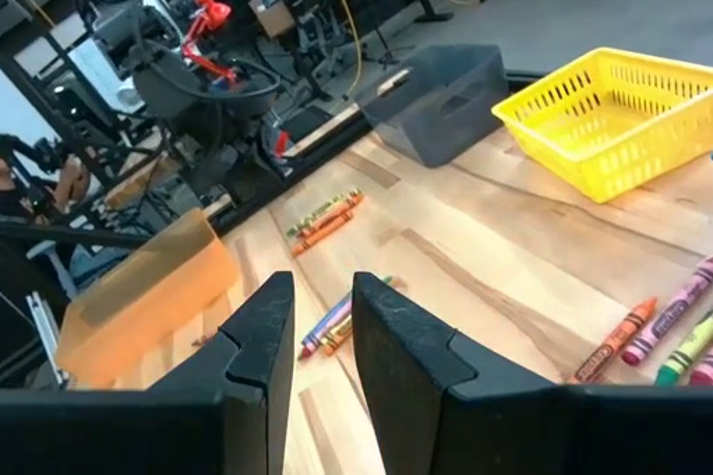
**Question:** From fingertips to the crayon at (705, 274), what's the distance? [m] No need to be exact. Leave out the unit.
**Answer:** 0.28

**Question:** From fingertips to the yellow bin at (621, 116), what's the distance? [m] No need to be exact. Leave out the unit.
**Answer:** 0.43

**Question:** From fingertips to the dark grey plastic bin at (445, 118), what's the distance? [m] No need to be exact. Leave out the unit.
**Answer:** 0.45

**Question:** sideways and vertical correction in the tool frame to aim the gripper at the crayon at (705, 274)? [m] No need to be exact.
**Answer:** right by 0.23 and down by 0.06

